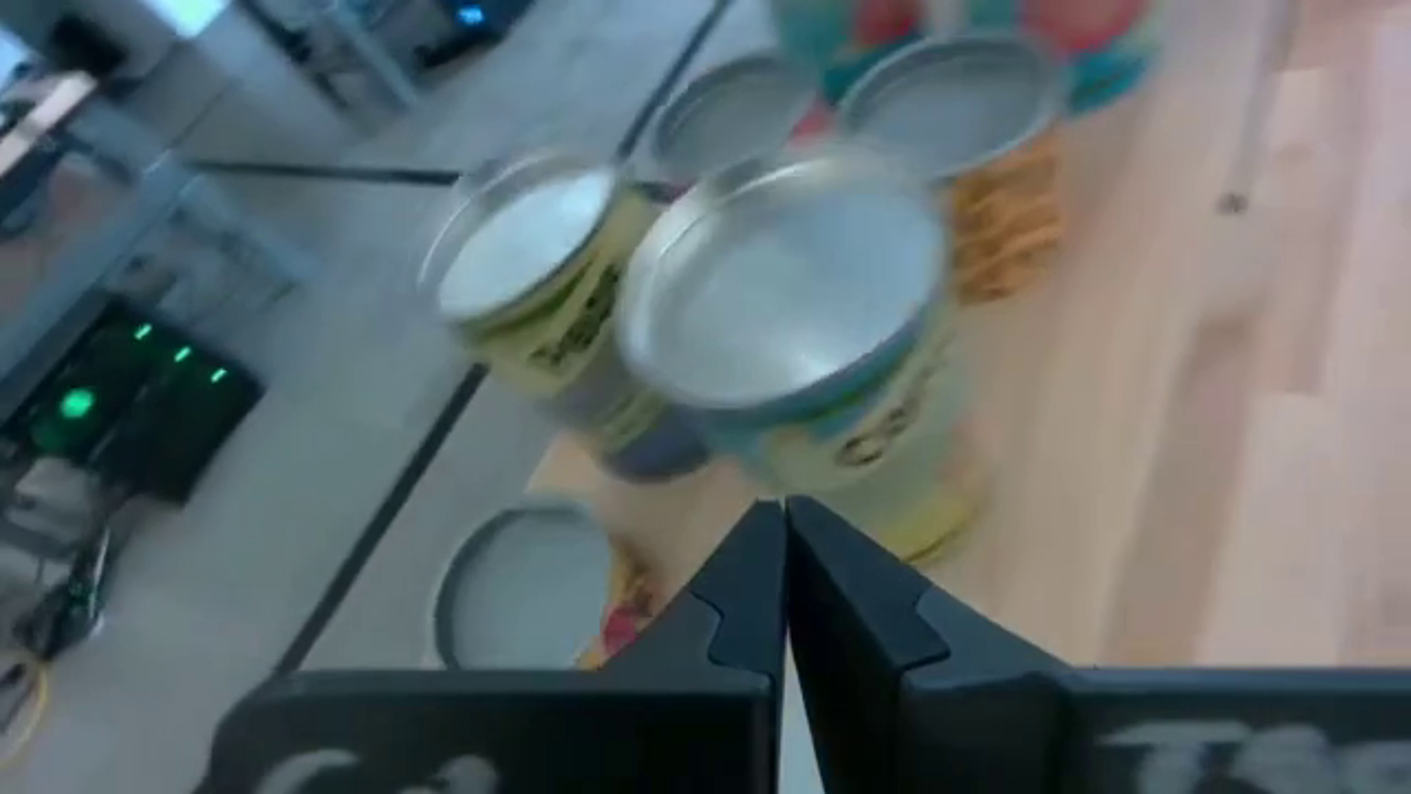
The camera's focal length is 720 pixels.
<question>Suppose a robot drags the salmon can at pixel 957,102 a little to the left. Relative to the image, is that toward the centre or away from the centre?</question>
<answer>toward the centre</answer>
<question>If the salmon can at pixel 957,102 and the pea can at pixel 785,329 swapped places, would the salmon can at pixel 957,102 look bigger to the camera afterward?</question>
<answer>yes</answer>
